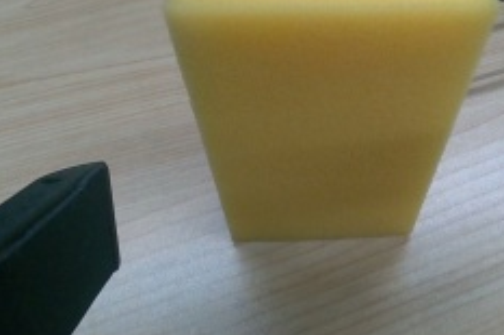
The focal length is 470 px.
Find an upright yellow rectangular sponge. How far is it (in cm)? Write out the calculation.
Location: (332, 76)
Edge pixels: (188, 83), (471, 79)
Size in pixels = √((471 - 188)² + (83 - 79)²) = 283 px
Real size ≈ 6.7 cm
Distance from the camera = focal length × real size / size in pixels = 470 × 6.7 / 283 = 11.1 cm
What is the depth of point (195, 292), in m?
0.17
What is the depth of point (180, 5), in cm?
9.5
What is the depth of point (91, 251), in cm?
8.4
